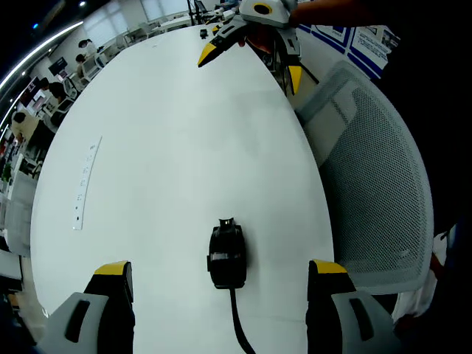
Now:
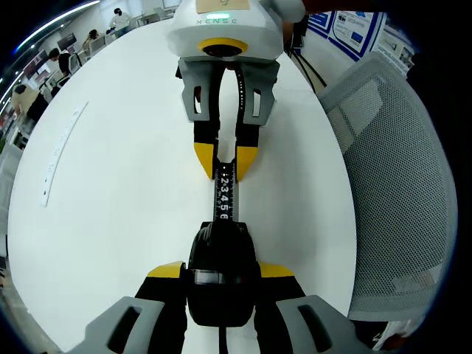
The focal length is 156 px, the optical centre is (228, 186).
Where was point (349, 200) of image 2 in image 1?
[325, 201]
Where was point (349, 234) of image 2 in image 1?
[326, 226]
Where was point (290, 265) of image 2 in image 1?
[280, 251]
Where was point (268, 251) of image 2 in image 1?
[264, 243]
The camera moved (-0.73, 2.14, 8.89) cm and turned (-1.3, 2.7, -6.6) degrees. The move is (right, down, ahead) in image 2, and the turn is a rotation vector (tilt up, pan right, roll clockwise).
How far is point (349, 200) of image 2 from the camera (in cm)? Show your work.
Match in image 1: (325, 201)
Lens distortion: too large to triangulate
Depth ≈ 17.7 cm
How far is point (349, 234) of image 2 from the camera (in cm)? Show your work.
Match in image 1: (326, 226)
Lens distortion: too large to triangulate
Depth ≈ 16.2 cm
